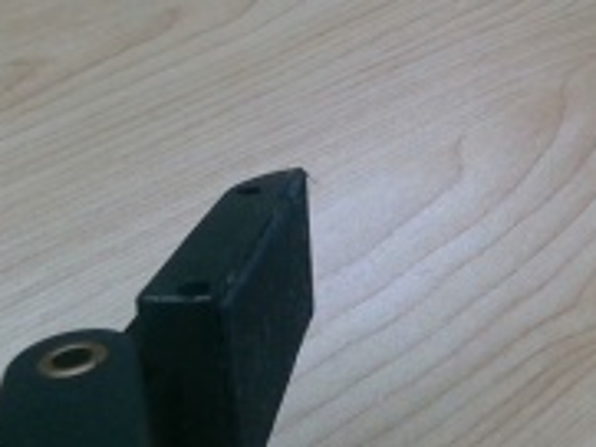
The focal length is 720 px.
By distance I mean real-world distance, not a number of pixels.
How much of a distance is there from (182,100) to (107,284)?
6.5cm

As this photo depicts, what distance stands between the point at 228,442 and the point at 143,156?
15.5cm

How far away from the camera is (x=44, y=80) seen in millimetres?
234

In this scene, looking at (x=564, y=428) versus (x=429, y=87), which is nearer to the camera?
(x=564, y=428)

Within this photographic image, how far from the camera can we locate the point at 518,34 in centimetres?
26.2

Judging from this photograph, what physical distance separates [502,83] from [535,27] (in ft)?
0.12

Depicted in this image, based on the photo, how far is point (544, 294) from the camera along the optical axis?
0.20 meters

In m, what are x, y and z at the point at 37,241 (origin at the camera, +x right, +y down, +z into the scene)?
(-0.067, 0.004, 0.206)

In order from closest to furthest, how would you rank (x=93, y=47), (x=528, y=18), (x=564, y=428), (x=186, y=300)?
(x=186, y=300), (x=564, y=428), (x=93, y=47), (x=528, y=18)

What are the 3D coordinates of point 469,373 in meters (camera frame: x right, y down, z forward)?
(0.046, 0.041, 0.190)

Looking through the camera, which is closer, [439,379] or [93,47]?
[439,379]

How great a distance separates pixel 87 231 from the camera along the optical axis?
0.21 meters

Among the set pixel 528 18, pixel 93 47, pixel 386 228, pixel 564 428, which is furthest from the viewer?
pixel 528 18

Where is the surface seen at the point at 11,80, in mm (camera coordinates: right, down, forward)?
(-84, -44, 234)

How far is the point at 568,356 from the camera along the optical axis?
7.63 inches

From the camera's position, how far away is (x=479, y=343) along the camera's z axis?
195mm

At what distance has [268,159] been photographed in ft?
0.73

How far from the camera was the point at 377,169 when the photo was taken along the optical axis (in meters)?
0.22

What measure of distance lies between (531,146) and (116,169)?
0.13 meters

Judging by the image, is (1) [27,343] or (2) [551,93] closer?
(1) [27,343]

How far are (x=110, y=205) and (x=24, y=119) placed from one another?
40 millimetres

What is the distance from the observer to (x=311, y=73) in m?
0.24

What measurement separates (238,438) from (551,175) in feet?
0.58
